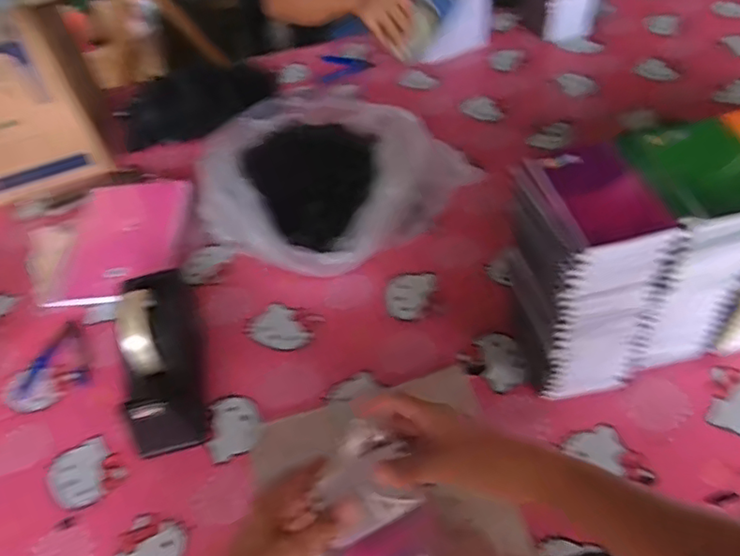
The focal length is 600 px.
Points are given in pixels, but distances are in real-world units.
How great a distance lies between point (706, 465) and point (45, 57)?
3.346ft

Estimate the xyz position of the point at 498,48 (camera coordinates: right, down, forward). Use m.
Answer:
(0.258, -0.462, 1.208)

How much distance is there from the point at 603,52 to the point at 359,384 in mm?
825

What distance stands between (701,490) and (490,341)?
0.849ft

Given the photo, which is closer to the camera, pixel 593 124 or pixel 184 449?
pixel 184 449

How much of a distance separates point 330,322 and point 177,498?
0.880 feet

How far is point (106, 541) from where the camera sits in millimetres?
622

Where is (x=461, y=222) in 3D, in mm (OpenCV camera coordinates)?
(131, -79, 858)

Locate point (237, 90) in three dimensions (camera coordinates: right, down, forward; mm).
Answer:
(-260, -369, 1182)

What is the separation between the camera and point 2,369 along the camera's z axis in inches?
31.05

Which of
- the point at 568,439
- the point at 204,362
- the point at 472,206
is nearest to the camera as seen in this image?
the point at 568,439

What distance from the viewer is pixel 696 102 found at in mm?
1136

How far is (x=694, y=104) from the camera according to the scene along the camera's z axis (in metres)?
1.142

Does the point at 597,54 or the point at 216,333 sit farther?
the point at 597,54

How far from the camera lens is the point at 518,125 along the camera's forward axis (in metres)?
1.130

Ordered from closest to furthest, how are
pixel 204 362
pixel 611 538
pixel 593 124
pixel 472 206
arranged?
pixel 611 538 → pixel 204 362 → pixel 472 206 → pixel 593 124

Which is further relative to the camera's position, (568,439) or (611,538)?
(568,439)

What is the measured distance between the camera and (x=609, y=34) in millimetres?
1159

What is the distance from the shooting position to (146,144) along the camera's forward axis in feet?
3.640

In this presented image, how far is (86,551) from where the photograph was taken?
0.618 metres

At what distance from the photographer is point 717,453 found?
0.608 m

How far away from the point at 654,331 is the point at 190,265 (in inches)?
24.06

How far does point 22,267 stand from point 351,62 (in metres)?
0.708
